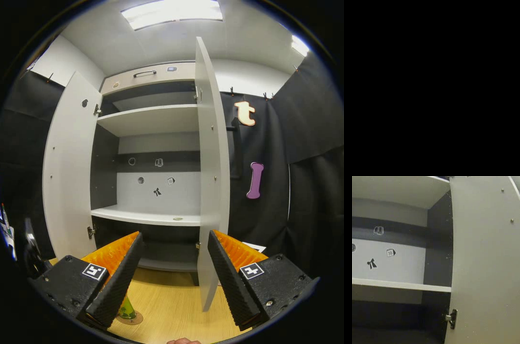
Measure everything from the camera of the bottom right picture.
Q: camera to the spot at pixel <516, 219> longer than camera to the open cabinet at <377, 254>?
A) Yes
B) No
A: B
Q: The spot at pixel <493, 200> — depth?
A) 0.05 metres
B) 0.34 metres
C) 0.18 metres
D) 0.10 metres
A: B
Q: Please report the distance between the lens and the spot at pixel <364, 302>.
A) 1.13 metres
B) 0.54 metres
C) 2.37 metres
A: B
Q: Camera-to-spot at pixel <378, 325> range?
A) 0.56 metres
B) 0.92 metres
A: A
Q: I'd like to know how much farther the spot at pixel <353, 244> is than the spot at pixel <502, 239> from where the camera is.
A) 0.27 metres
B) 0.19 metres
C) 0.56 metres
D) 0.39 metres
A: A
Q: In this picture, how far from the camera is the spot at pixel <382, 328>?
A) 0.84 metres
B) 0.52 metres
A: B
